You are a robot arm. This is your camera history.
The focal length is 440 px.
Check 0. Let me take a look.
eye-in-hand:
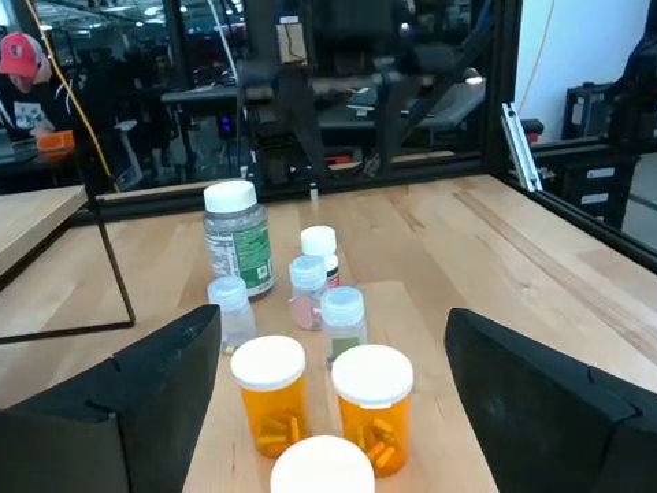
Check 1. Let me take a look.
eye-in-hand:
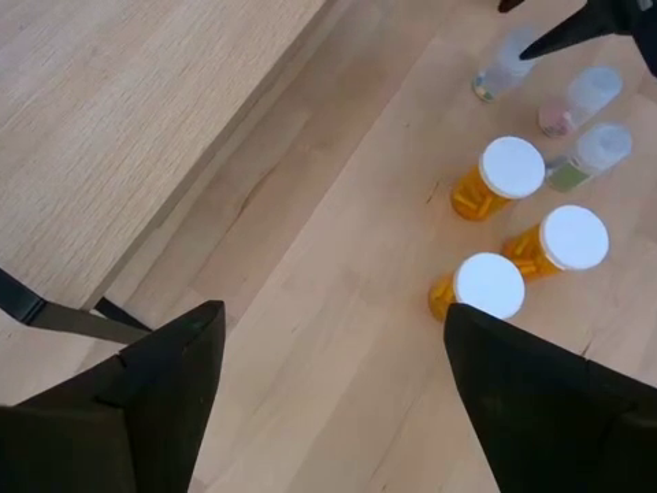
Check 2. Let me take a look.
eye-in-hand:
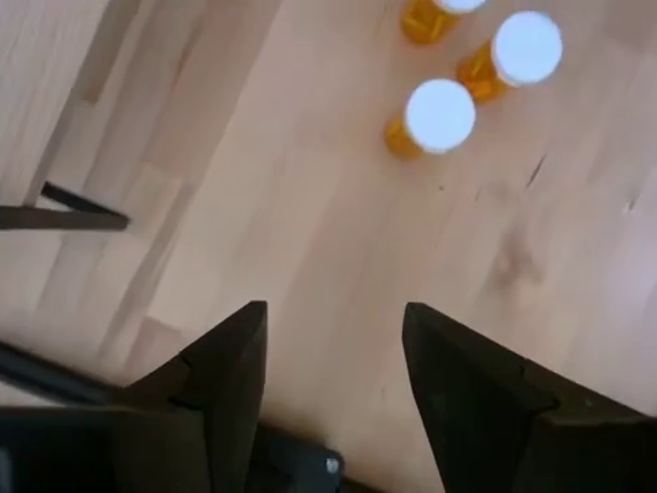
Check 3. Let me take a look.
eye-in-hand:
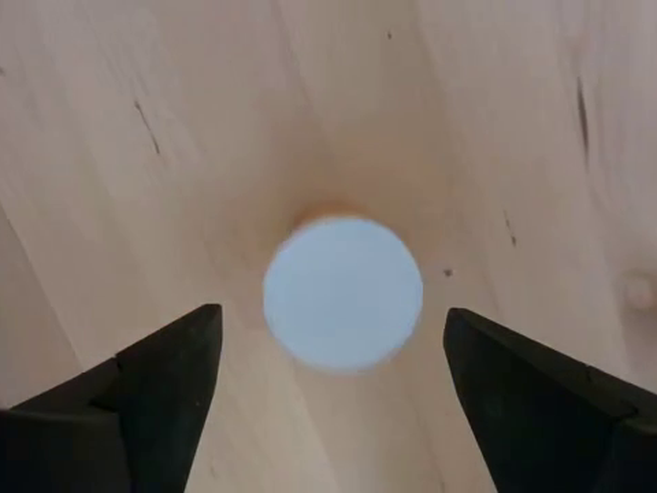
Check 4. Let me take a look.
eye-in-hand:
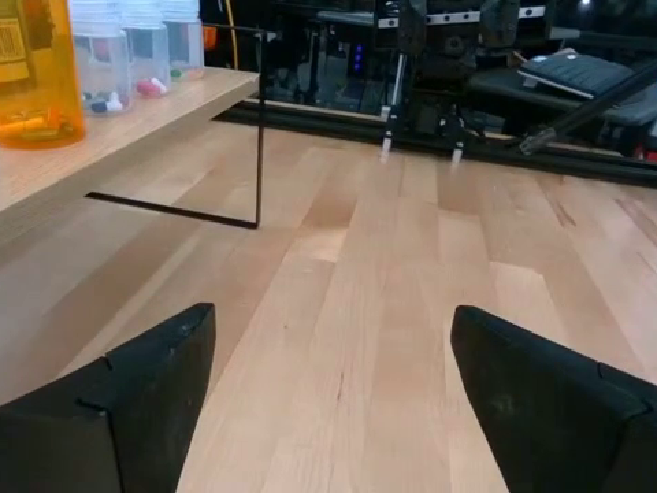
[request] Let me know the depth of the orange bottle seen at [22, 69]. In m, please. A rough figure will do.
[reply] 0.16m
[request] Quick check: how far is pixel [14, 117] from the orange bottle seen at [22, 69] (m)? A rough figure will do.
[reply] 0.02m
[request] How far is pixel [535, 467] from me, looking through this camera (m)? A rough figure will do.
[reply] 0.08m
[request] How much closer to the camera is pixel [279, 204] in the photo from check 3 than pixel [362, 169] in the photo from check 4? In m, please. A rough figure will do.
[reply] 0.41m
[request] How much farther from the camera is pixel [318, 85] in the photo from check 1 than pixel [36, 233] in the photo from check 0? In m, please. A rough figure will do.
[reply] 0.11m
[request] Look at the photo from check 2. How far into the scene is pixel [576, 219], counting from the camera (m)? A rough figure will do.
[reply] 0.37m
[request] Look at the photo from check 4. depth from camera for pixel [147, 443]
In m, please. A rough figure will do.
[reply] 0.07m
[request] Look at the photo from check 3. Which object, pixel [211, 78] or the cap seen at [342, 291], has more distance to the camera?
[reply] pixel [211, 78]
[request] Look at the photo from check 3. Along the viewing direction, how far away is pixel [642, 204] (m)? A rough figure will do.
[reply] 0.18m
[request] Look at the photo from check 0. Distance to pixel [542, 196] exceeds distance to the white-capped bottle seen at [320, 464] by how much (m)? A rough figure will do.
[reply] 0.44m
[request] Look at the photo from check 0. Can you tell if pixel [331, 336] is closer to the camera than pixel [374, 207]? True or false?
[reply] true
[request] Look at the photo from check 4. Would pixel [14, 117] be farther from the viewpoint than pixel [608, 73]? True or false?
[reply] false
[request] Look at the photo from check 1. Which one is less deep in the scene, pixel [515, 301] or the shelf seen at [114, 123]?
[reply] the shelf seen at [114, 123]
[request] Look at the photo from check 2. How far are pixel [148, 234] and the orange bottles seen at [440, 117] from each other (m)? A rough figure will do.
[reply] 0.21m
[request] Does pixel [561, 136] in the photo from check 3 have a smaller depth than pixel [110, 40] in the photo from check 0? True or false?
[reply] true
